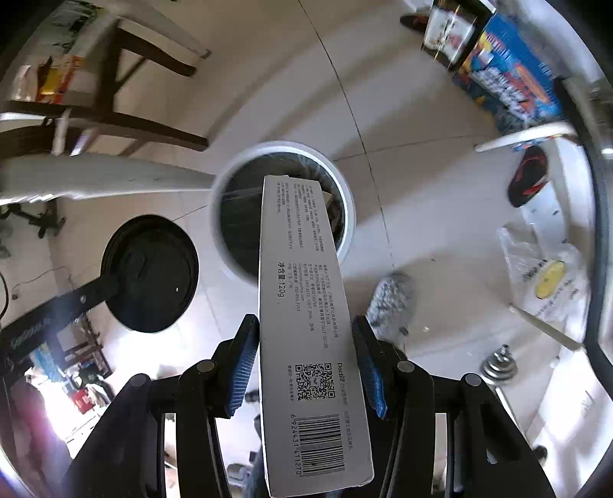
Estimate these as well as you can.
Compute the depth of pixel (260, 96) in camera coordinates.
Its depth is about 0.561 metres.
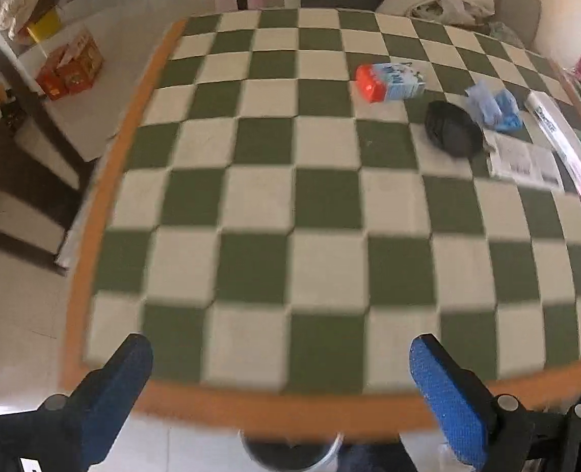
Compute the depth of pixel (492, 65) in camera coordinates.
Its depth is about 0.418 metres.
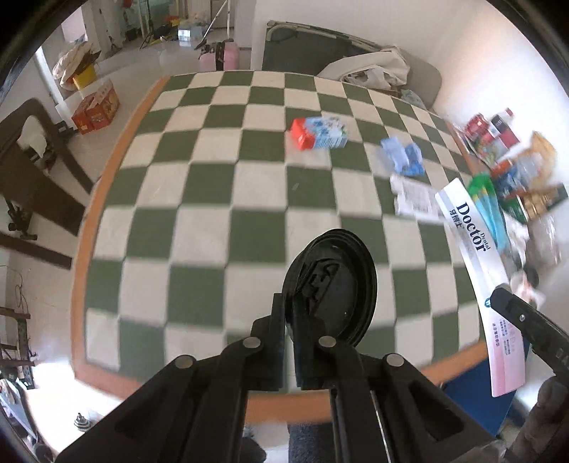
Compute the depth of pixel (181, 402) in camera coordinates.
Its depth is about 0.046 metres.
